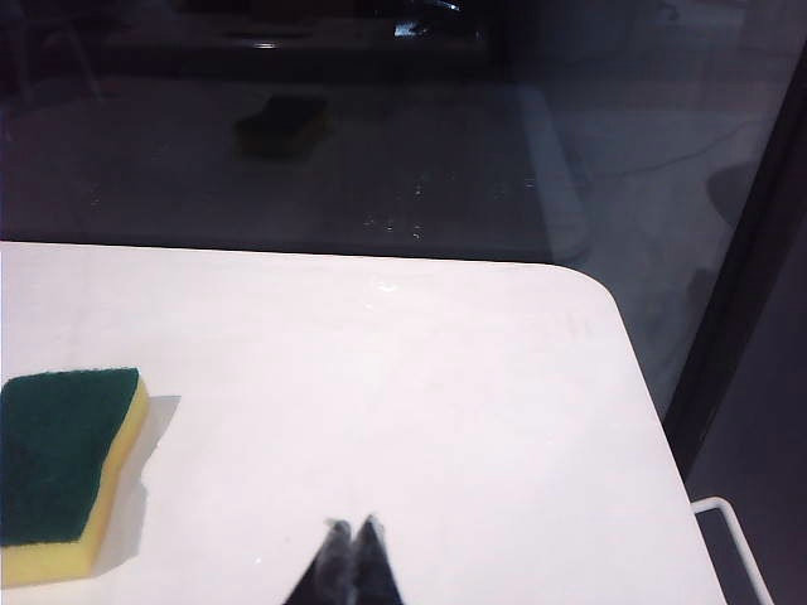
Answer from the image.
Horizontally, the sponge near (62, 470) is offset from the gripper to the left.
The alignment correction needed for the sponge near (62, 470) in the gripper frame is 153 mm to the left and 122 mm down.
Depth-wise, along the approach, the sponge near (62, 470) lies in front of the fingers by 118 mm.
